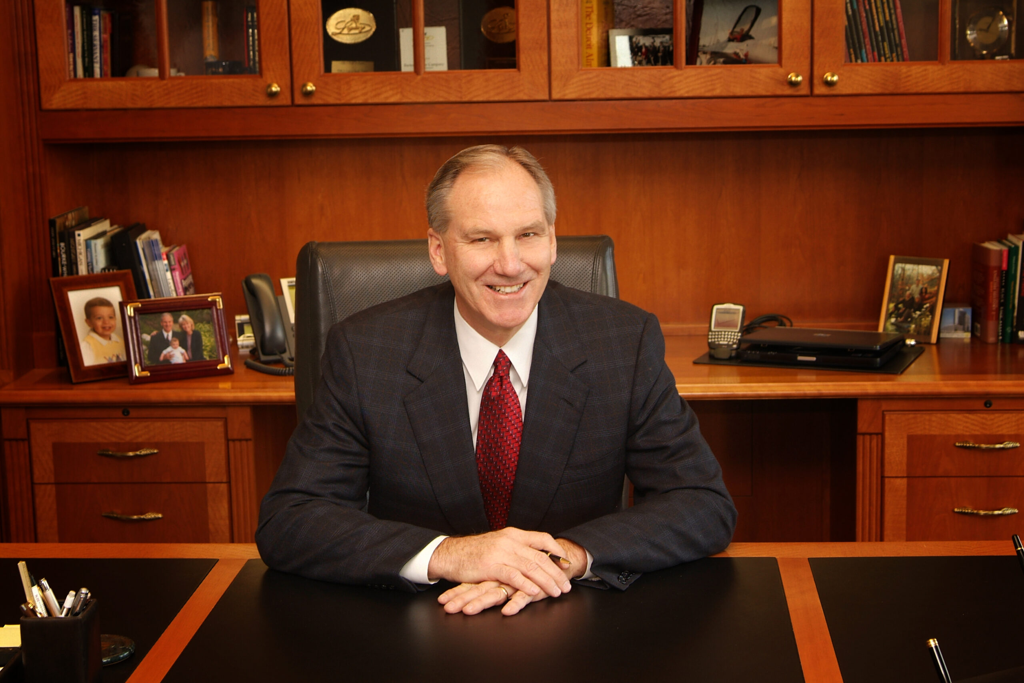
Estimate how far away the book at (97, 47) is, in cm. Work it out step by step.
Edges: (95, 7), (97, 77)
Real size across the view ~ 17.1 cm
Size in the image = sqrt((97 - 95)**2 + (77 - 7)**2) = 70 px
Focal length ~ 980 px
Distance from the camera = focal length * real size / size in the image = 980 * 17.1 / 70 = 239.4 cm
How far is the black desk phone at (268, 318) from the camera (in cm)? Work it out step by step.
Edges: (266, 274), (269, 373)
Real size across the view ~ 24.4 cm
Size in the image = sqrt((269 - 266)**2 + (373 - 274)**2) = 99 px
Distance from the camera = focal length * real size / size in the image = 980 * 24.4 / 99 = 241.5 cm
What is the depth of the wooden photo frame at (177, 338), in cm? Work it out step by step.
Edges: (126, 342), (227, 332)
Real size across the view ~ 24.6 cm
Size in the image = sqrt((227 - 126)**2 + (342 - 332)**2) = 101 px
Distance from the camera = focal length * real size / size in the image = 980 * 24.6 / 101 = 238.7 cm
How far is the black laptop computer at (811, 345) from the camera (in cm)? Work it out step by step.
Edges: (740, 343), (898, 351)
Real size across the view ~ 38.0 cm
Size in the image = sqrt((898 - 740)**2 + (351 - 343)**2) = 158 px
Distance from the camera = focal length * real size / size in the image = 980 * 38.0 / 158 = 235.7 cm
